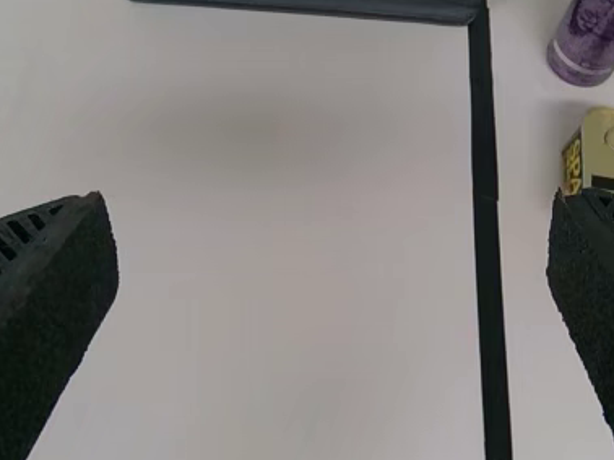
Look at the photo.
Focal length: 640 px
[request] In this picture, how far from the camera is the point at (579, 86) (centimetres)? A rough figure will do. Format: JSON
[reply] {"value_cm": 49}
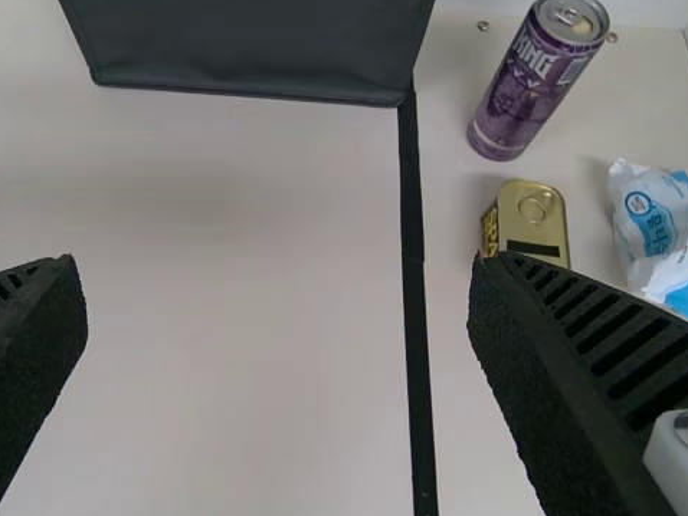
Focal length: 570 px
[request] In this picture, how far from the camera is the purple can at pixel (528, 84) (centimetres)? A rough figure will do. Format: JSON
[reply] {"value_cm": 43}
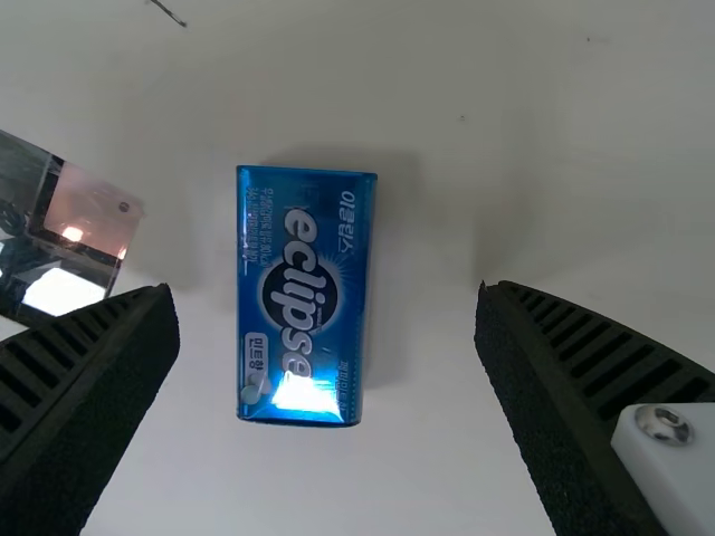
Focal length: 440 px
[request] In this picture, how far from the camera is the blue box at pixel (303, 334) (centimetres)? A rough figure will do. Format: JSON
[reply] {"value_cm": 12}
